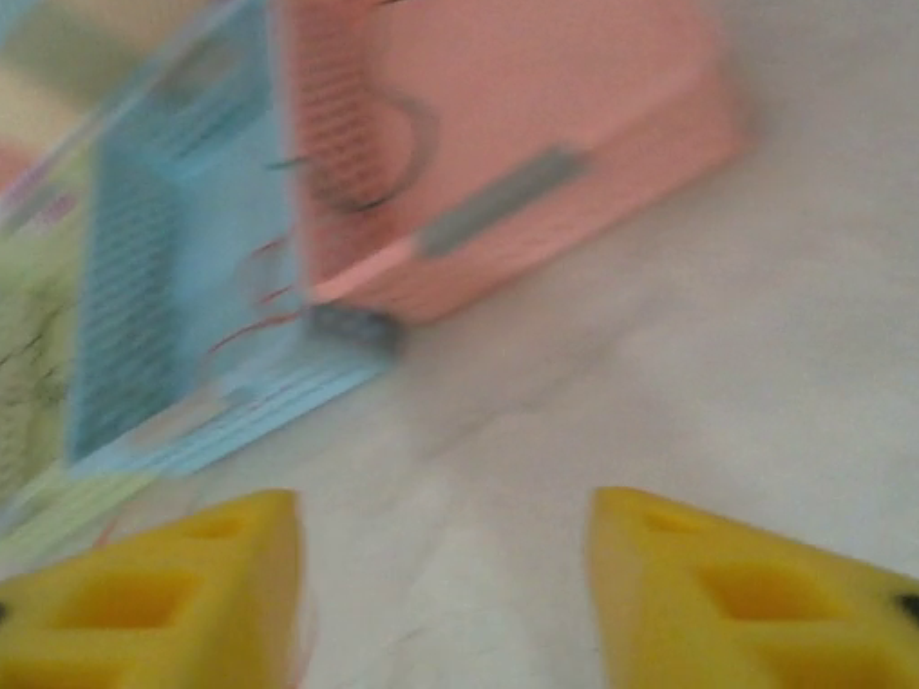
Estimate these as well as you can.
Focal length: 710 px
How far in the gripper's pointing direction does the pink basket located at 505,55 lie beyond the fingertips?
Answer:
37.0 centimetres
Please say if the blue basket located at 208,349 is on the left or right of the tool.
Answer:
left
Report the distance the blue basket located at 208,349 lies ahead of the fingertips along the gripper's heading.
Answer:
36.1 centimetres
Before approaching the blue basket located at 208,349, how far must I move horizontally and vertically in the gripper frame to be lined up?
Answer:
16.3 centimetres left, then 21.3 centimetres down
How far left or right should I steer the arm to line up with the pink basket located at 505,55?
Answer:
4.1 centimetres right
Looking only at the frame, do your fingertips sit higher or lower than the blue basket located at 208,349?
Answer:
lower
